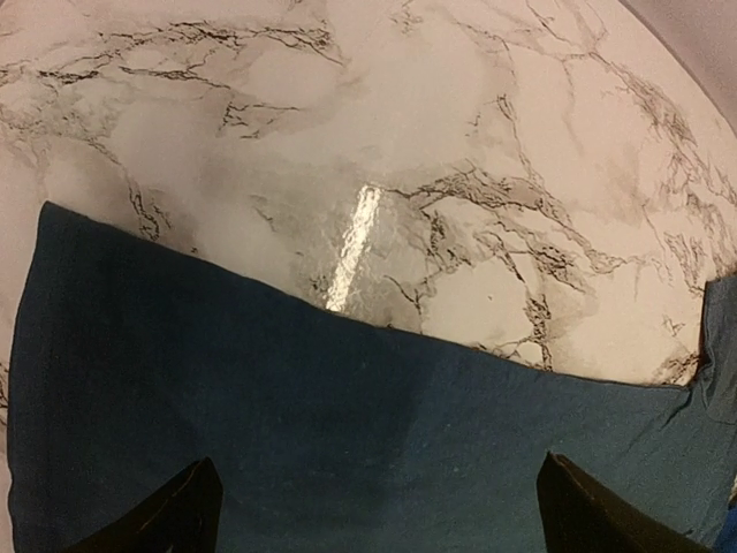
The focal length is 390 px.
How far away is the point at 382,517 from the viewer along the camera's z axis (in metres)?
0.159

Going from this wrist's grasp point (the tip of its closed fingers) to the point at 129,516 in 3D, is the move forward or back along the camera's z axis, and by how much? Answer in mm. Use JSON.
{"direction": "back", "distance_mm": 33}

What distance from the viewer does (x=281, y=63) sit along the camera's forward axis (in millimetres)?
133

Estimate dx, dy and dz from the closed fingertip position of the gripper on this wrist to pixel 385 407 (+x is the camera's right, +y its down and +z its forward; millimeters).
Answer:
(3, -2, 62)

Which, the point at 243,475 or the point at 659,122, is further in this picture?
the point at 659,122

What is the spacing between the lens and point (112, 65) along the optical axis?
113mm

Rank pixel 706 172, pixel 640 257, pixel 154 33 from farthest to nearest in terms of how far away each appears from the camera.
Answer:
pixel 706 172, pixel 640 257, pixel 154 33

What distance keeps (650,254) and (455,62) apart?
167 mm

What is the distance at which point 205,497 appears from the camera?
85 millimetres

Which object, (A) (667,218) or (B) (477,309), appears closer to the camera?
(B) (477,309)

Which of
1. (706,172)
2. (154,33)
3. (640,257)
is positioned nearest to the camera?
(154,33)

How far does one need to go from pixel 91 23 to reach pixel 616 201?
27.7 cm

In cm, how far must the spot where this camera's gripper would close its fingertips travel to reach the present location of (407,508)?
8.8

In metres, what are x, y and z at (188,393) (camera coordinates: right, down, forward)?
(-0.071, 0.041, 0.132)

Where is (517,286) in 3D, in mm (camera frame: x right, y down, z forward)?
(65, 1, 172)

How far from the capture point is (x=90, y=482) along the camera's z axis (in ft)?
0.391

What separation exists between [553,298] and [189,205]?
0.168m

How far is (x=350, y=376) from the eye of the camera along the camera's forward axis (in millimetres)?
150

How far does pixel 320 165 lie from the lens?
14.2cm

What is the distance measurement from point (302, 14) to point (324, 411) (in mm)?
164

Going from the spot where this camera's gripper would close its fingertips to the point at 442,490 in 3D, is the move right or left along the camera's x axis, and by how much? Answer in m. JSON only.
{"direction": "right", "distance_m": 0.031}

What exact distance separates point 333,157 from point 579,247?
0.132 meters

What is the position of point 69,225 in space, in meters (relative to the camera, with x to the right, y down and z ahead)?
(-0.115, -0.022, 0.114)

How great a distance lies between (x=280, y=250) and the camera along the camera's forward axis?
140mm

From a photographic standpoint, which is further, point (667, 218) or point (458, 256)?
point (667, 218)

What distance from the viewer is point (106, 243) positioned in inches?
4.70

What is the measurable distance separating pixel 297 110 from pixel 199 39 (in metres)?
0.052
